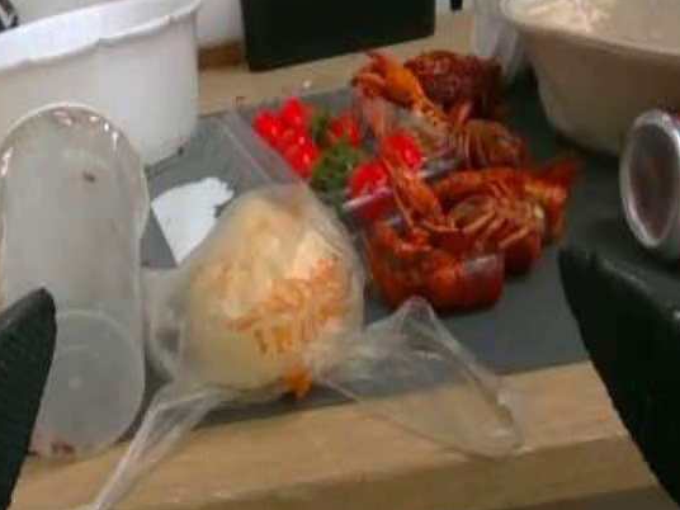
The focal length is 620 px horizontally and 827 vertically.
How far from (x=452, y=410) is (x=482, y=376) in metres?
0.020

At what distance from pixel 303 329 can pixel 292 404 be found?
3.4 centimetres

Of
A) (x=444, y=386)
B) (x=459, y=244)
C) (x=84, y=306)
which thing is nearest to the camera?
(x=84, y=306)

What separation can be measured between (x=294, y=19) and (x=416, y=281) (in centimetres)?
48.0

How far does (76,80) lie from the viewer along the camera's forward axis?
1.447 ft

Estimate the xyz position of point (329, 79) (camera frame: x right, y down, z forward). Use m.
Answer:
(-0.012, -0.139, 0.660)

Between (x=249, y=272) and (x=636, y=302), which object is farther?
(x=249, y=272)

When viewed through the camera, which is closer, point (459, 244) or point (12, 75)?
point (459, 244)

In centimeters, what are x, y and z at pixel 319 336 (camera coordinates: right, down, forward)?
(-0.9, 2.5, 24.9)

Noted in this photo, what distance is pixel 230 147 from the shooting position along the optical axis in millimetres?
461

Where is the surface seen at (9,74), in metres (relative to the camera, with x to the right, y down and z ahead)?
(-0.244, -0.101, 0.429)

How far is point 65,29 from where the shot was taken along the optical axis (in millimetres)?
605

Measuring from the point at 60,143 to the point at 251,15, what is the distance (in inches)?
17.36

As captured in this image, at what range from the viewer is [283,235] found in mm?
262

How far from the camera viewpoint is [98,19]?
0.617 m

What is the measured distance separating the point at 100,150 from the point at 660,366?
0.899 feet

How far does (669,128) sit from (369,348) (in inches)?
6.38

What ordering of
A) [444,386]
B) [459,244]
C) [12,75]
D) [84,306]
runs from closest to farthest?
[84,306], [444,386], [459,244], [12,75]

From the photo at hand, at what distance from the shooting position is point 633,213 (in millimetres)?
337

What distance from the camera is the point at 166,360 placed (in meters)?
0.246

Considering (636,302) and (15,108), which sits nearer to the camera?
(636,302)

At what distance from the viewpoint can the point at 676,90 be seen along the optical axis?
35.6 cm

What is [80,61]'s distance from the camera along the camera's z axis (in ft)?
1.431
